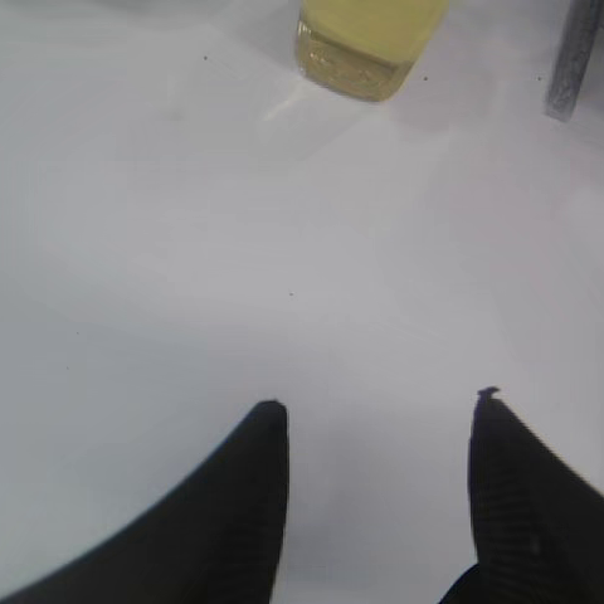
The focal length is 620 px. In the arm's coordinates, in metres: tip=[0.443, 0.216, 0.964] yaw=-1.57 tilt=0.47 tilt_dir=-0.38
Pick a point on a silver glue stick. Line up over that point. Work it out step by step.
Silver glue stick: pixel (573, 64)
Going straight down, the gripper lands at: (301, 367)
Gap right in the image ~ 0.145 m
Gap up in the image ~ 0.166 m
Image right, in the arm's axes = (cos(yaw), sin(yaw)) = (cos(-1.57), sin(-1.57)) = (0.001, -1.000)
Image up, in the arm's axes = (-sin(yaw), cos(yaw)) = (1.000, 0.001)
Move = gap right * image right + gap up * image up = 0.145 * (0.001, -1.000) + 0.166 * (1.000, 0.001) = (0.166, -0.145) m
Target = tip + move = (0.443, 0.216) + (0.166, -0.145) = (0.609, 0.071) m
Distance to move = sqrt(0.166**2 + (-0.145)**2) = 0.220 m
Lined up before the move (within 0.02 m)? 0.220 >= 0.02, so no
